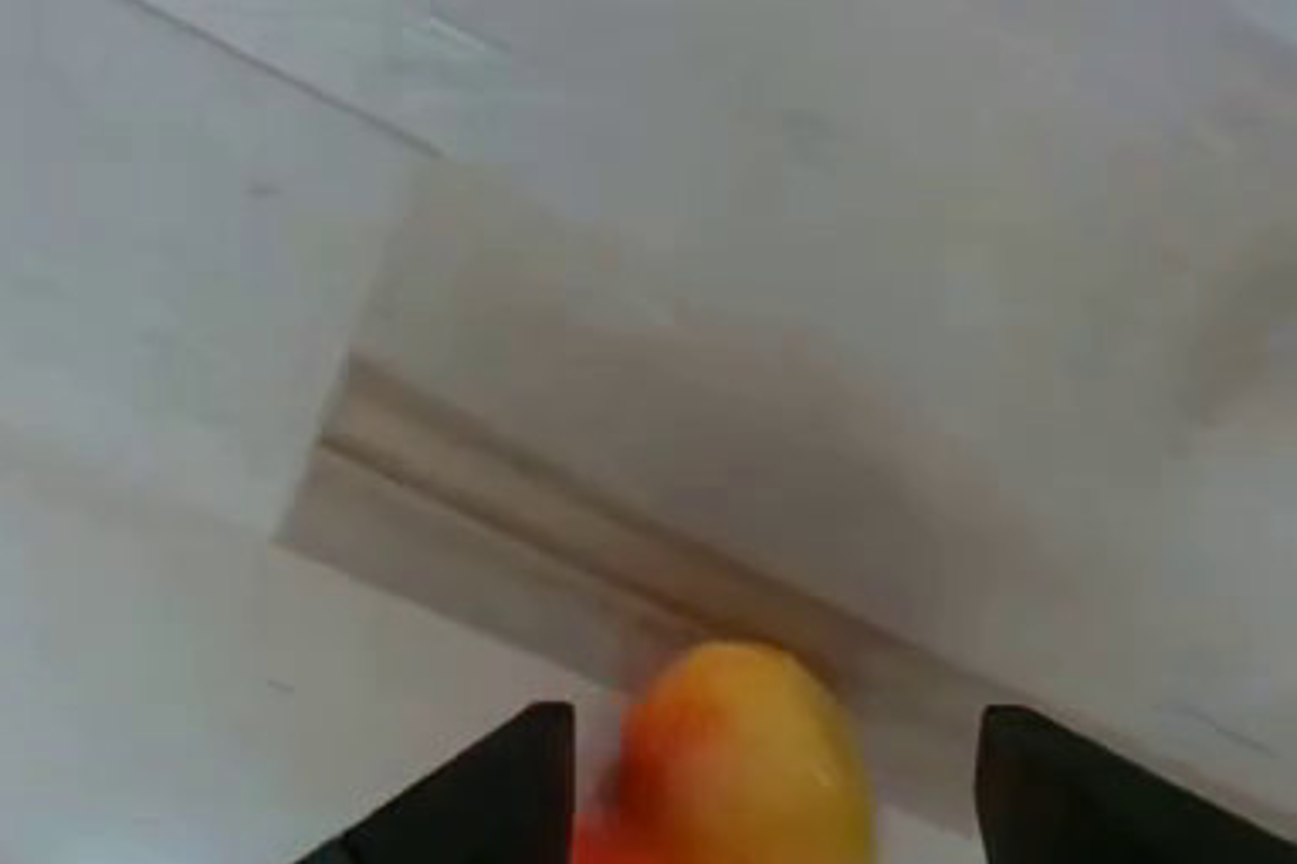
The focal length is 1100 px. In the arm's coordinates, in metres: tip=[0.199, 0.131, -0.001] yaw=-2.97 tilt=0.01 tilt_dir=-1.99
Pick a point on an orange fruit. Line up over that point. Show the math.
Orange fruit: at (746, 791)
Where the gripper would land: (783, 749)
Gap right in the image ~ -0.004 m
Gap up in the image ~ -0.003 m
Image right, in the arm's axes = (cos(yaw), sin(yaw)) = (cos(-2.97), sin(-2.97)) = (-0.985, -0.171)
Image up, in the arm's axes = (-sin(yaw), cos(yaw)) = (0.171, -0.985)
Move = gap right * image right + gap up * image up = -0.004 * (-0.985, -0.171) + (-0.003) * (0.171, -0.985) = (0.003, 0.004) m
New position = tip + move = (0.199, 0.131) + (0.003, 0.004) = (0.202, 0.135) m
Length of the move = sqrt(0.003**2 + 0.004**2) = 0.005 m
Lined up to begin with (within 0.02 m)? 0.005 < 0.02, so yes
